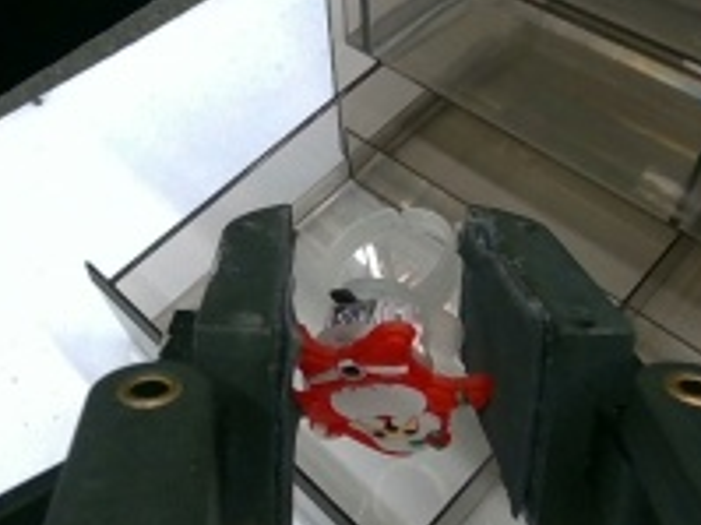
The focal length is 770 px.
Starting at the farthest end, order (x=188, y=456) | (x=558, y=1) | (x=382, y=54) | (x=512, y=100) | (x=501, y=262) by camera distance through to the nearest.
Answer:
(x=382, y=54)
(x=512, y=100)
(x=558, y=1)
(x=501, y=262)
(x=188, y=456)

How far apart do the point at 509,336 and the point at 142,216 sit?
132mm

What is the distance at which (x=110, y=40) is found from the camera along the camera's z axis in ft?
3.303

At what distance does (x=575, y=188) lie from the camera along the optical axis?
0.597 feet

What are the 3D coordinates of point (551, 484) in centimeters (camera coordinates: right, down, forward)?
(2.0, 2.3, 8.0)

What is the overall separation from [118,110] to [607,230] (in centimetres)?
13.7

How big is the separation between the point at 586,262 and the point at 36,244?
0.435 feet

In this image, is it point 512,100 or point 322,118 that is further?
point 322,118

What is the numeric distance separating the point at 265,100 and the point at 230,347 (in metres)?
0.154

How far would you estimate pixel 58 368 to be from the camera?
0.169m

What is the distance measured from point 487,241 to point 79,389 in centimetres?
10.9

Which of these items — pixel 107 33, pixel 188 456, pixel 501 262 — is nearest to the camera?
pixel 188 456

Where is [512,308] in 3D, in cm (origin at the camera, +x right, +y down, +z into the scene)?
(1.7, 0.5, 8.2)

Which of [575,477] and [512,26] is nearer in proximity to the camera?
[575,477]

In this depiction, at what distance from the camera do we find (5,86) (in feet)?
3.173

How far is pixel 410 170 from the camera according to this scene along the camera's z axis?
0.192 m

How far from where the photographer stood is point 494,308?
8.8 cm

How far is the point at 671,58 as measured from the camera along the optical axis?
0.363 ft

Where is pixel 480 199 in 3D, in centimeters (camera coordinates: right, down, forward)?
(3.1, -1.5, 18.5)

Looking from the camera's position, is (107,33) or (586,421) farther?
(107,33)

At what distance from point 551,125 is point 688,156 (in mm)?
25

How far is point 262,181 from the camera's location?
0.543 feet

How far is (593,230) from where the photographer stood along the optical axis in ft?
0.575
